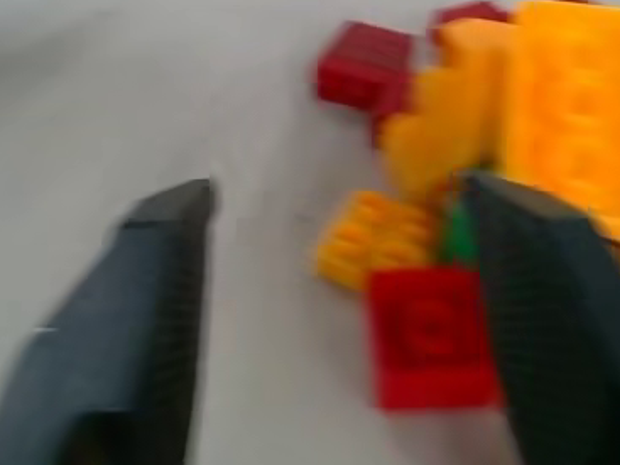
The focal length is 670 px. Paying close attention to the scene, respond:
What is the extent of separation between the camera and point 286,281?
190 millimetres

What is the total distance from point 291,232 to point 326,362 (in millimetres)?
45

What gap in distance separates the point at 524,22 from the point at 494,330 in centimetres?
11.0

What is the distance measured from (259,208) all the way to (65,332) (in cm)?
14.3

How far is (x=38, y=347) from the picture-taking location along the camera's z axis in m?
0.066

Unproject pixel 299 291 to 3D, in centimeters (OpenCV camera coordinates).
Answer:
(-0.3, 1.6, 18.7)

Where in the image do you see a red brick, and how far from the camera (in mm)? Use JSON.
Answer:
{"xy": [426, 335], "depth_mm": 157}

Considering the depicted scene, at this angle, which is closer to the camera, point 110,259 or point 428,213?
point 110,259

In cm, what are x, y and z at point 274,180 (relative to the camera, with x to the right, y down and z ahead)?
(-1.2, -1.7, 21.8)

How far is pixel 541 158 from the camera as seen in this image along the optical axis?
15.6cm

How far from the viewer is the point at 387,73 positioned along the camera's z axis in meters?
0.233

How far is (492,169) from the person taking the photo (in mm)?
184

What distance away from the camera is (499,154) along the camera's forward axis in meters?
0.181

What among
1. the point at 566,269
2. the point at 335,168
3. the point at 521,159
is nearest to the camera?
the point at 566,269

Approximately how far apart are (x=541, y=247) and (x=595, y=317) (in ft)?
0.039

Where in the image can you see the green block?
(458, 235)

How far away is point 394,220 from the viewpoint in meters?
0.192

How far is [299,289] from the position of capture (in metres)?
0.187

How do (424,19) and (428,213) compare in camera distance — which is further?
(424,19)
